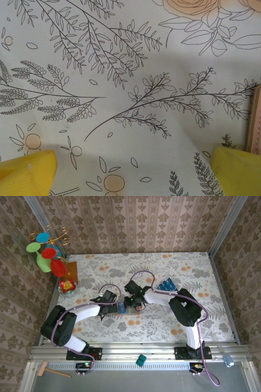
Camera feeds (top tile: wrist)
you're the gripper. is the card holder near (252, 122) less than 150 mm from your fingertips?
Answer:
Yes
